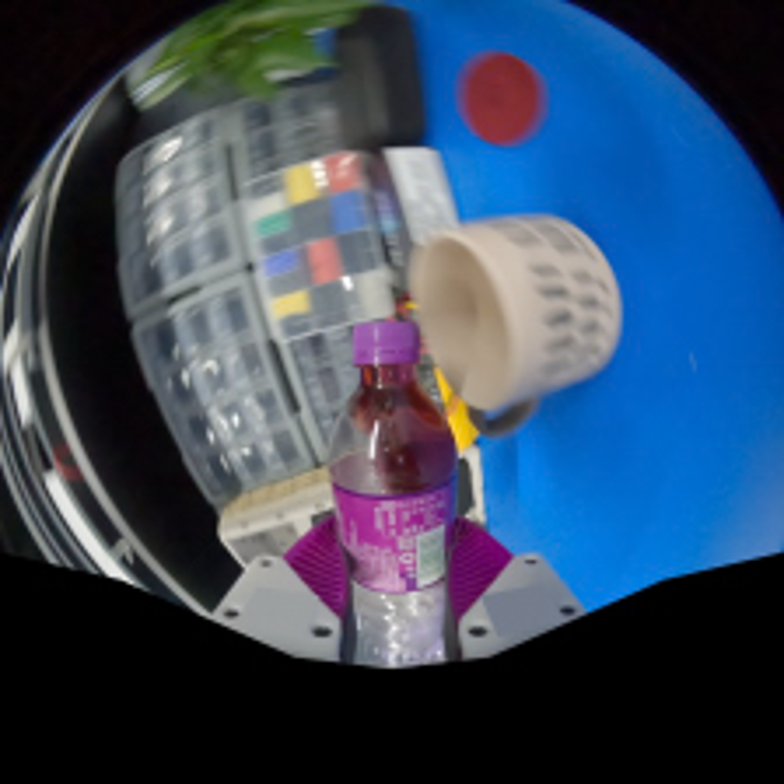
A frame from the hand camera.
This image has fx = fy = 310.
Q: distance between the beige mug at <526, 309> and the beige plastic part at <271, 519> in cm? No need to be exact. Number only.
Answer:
33
